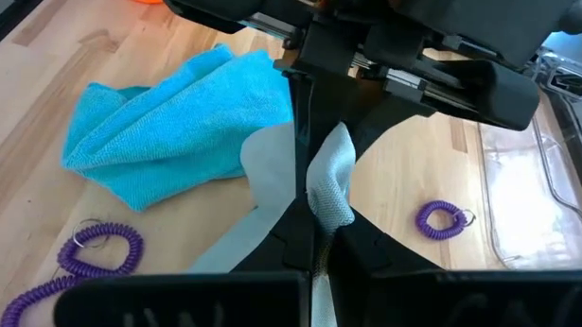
[request] With the spot at pixel (485,9) as zero, what's the depth of the spot at pixel (52,303)?
A. 11.0 in B. 5.0 in C. 53.0 in D. 24.1 in
[reply] B.
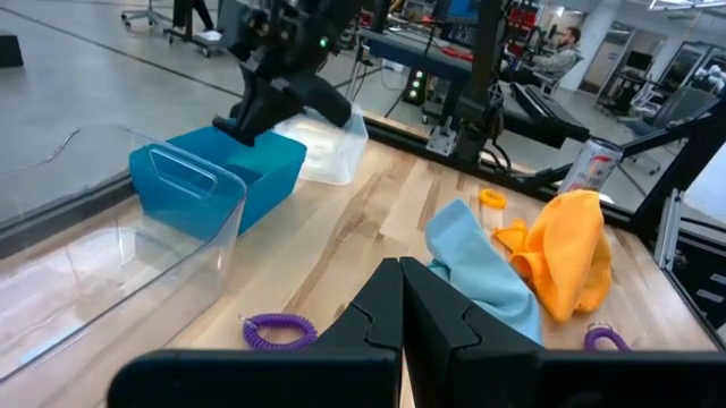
[request] With the spot at pixel (292,336) as zero, what's the depth of the spot at pixel (256,271)?
A. 2.2 in B. 3.3 in
[reply] A.
